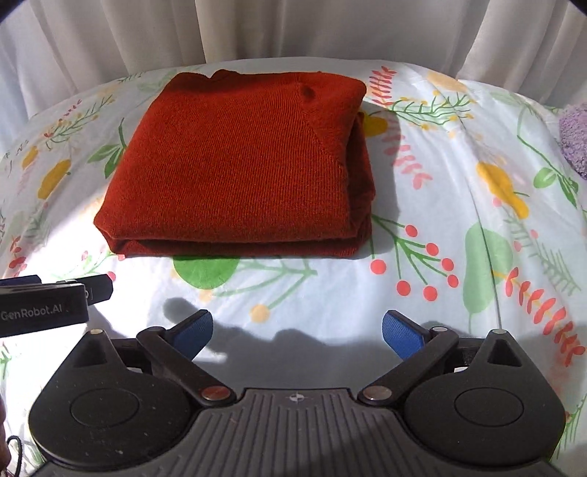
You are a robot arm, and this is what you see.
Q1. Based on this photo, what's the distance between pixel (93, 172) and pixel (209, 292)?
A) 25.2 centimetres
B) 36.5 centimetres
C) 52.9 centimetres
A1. A) 25.2 centimetres

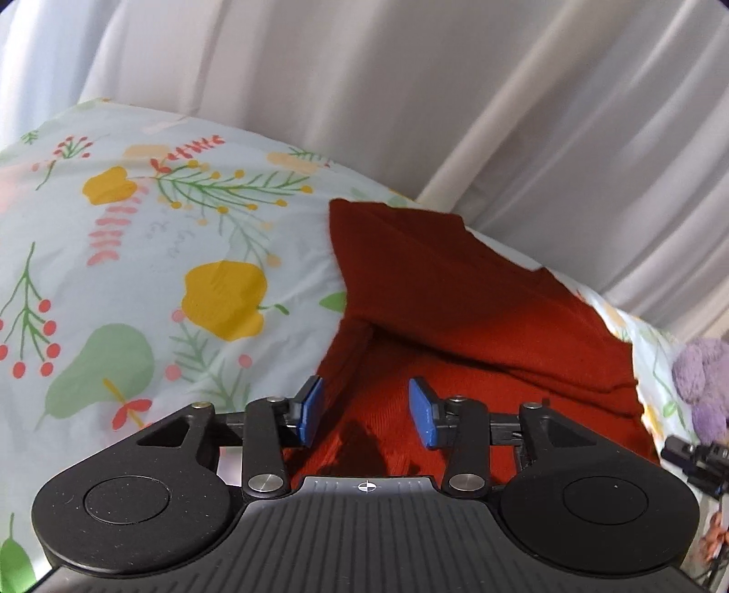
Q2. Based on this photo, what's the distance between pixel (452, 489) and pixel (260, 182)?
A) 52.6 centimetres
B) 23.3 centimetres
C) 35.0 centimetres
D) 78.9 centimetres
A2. C) 35.0 centimetres

